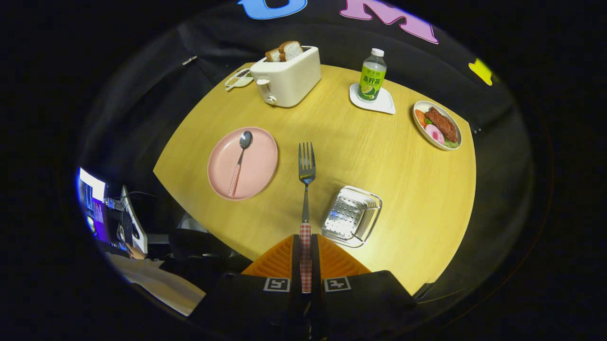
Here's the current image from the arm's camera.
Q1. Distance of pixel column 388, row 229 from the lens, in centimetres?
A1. 28.7 centimetres

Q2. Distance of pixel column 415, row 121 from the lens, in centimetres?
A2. 34.7 centimetres

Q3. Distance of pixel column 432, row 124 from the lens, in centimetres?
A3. 32.8 centimetres

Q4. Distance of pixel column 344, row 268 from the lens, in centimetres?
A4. 8.2 centimetres

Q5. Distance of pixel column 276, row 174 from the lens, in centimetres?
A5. 35.6 centimetres

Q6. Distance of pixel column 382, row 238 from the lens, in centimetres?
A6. 28.2 centimetres

